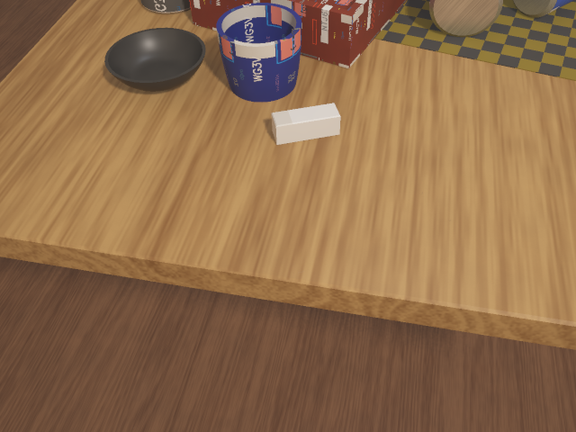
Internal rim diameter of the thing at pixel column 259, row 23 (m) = 0.062
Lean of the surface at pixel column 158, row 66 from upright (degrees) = 90
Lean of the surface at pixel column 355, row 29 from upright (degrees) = 0
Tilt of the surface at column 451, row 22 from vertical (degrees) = 0
